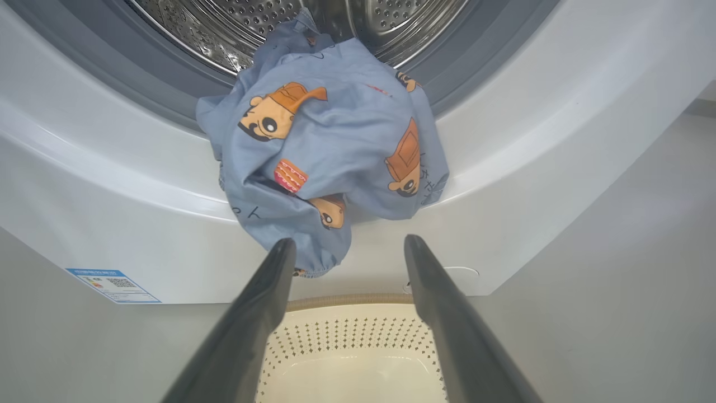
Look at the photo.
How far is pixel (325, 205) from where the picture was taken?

162 millimetres

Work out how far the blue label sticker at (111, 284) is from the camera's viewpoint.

321 millimetres

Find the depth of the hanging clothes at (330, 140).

147 millimetres

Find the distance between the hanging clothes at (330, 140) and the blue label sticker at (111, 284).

363 millimetres

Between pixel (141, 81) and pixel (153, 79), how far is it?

7 millimetres

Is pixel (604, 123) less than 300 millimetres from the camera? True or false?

true

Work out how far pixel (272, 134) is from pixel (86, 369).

459 millimetres

